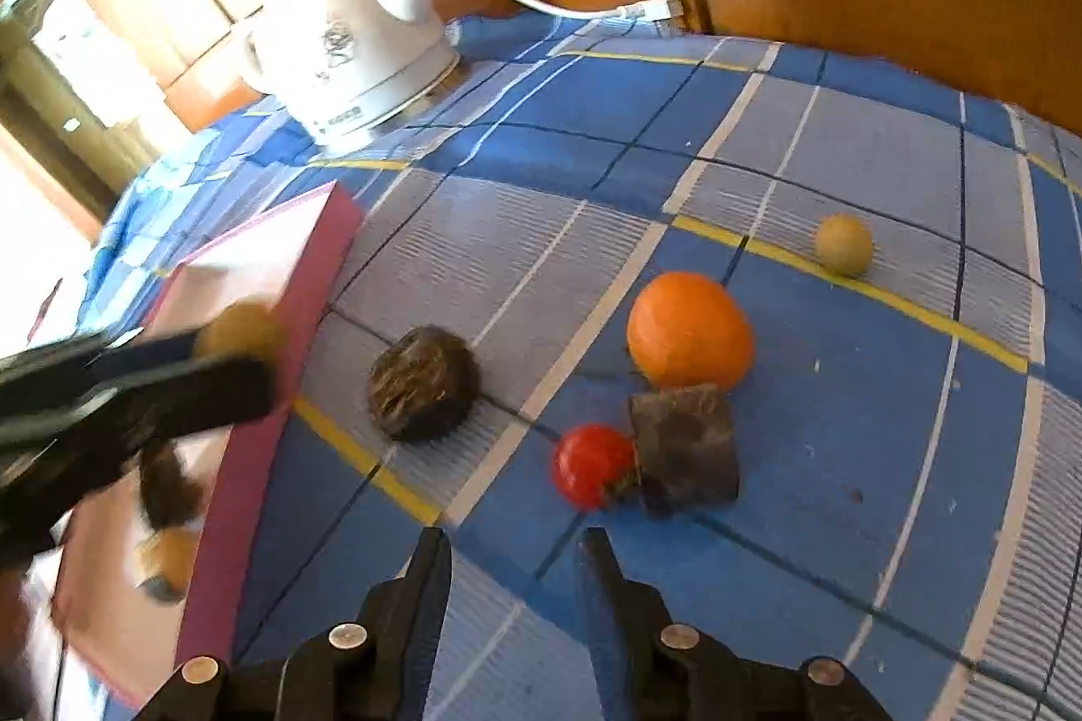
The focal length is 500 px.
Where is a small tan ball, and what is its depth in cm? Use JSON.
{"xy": [844, 243], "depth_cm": 14.5}
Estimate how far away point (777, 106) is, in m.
0.209
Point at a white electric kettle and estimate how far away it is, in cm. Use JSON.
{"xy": [349, 45], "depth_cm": 27.7}
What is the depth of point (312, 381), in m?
0.226
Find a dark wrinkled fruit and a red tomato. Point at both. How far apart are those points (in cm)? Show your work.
Dark wrinkled fruit: at (425, 381), depth ≈ 17.2 cm
Red tomato: at (592, 455), depth ≈ 13.8 cm
Gap across the image ≈ 5.7 cm
Depth gap = 17.2 - 13.8 = 3.4 cm
Straight-line distance = √(gap across the image² + depth gap²) = √(5.7² + 3.4²) = 6.6 cm
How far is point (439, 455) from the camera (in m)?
0.182
